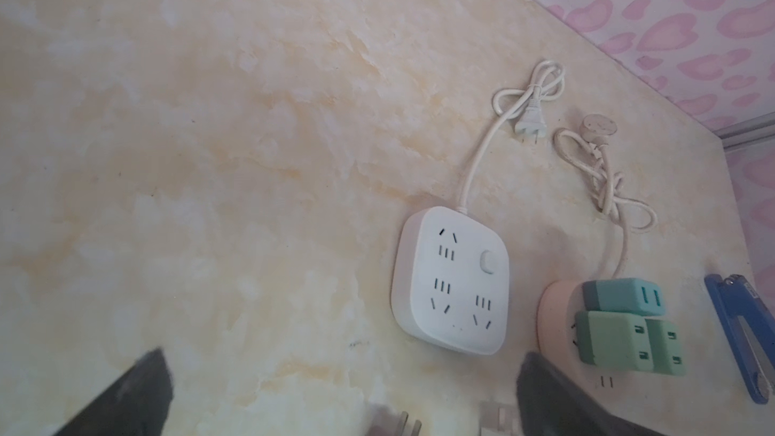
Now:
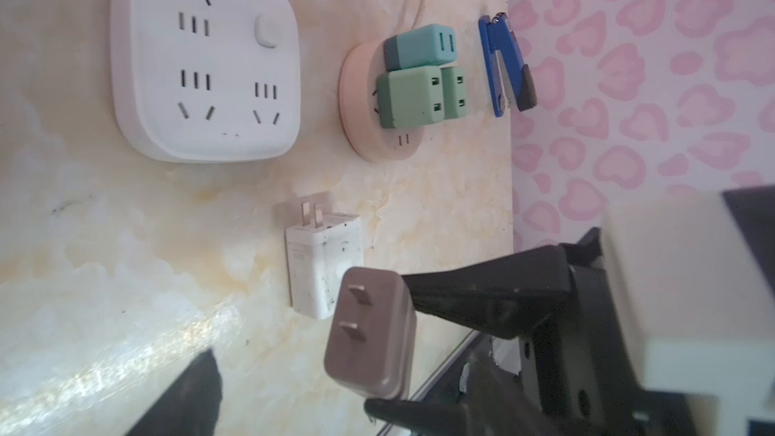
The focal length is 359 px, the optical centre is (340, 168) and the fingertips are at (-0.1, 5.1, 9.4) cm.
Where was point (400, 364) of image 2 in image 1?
out of view
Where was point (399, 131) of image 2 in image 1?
[601, 371]
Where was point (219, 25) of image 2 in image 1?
[460, 255]
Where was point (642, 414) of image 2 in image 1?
out of view
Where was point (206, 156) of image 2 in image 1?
[441, 338]
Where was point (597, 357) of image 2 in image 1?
out of view
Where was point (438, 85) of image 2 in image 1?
[643, 334]
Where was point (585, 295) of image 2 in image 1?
out of view
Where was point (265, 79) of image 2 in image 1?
[484, 294]
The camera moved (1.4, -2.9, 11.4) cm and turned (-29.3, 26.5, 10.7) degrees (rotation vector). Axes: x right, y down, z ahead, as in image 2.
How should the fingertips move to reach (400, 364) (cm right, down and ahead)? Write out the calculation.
Match in image 1: out of view, so can't triangulate
Depth by eye: about 13.3 cm
Right of the camera: about 2.3 cm
Down from the camera: about 6.8 cm
From the fingertips = (right, down, depth) - fingertips = (2.3, 6.8, 13.3) - (-0.1, 5.1, 9.4) = (2.4, 1.7, 3.9) cm
Would the fingertips close on that exact spot? no
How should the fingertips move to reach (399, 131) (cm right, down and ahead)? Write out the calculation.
Match in image 1: (601, 371)
Lens distortion: small
With the camera's turn undone = (601, 371) rotated by (29.3, -26.5, -10.7) degrees = (395, 128)
Disparity in x = 395 - 399 = -4 px, too small to triangulate
Depth by eye: about 31.4 cm
Right of the camera: about 5.2 cm
Down from the camera: about -3.0 cm
From the fingertips = (right, down, depth) - fingertips = (5.2, -3.0, 31.4) - (-0.1, 5.1, 9.4) = (5.3, -8.1, 22.0) cm
Would the fingertips close on that exact spot? no
